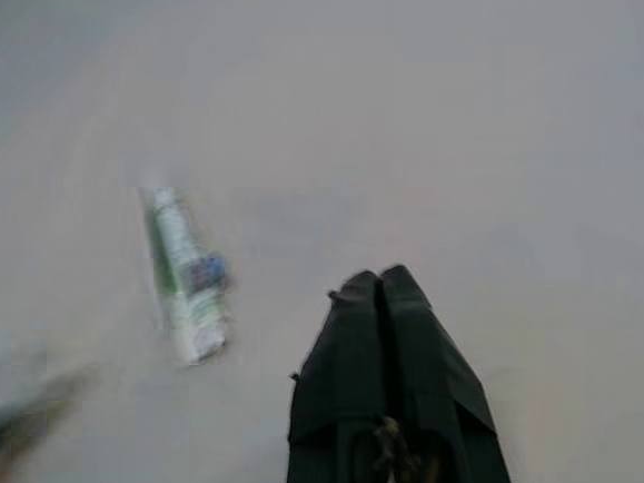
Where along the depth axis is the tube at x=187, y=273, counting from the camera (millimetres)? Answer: I'd say 244 millimetres.
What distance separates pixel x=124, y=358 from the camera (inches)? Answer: Depth: 9.0 inches.
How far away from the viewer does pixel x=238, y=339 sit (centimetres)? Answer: It's 21.4 centimetres away.
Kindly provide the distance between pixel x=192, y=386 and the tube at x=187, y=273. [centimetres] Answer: Around 6.3 centimetres.
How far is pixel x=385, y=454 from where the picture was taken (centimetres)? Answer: Pixel x=385, y=454 sits about 6.4 centimetres away.
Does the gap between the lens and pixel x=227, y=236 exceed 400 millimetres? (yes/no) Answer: no
